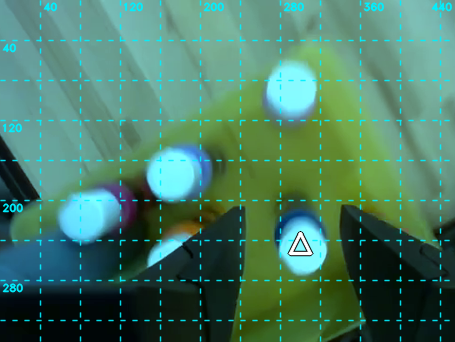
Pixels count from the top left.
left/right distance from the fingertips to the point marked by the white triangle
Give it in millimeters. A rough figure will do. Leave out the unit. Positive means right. 7
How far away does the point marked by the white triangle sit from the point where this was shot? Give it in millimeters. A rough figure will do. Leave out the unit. 176
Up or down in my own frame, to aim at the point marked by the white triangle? down
